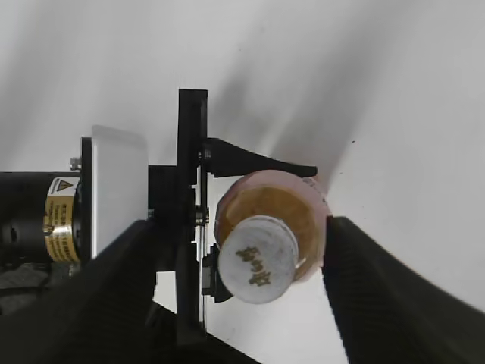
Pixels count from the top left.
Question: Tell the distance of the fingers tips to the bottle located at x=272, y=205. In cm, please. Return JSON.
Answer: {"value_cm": 3.1}

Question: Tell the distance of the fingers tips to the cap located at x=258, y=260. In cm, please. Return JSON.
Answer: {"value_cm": 1.0}

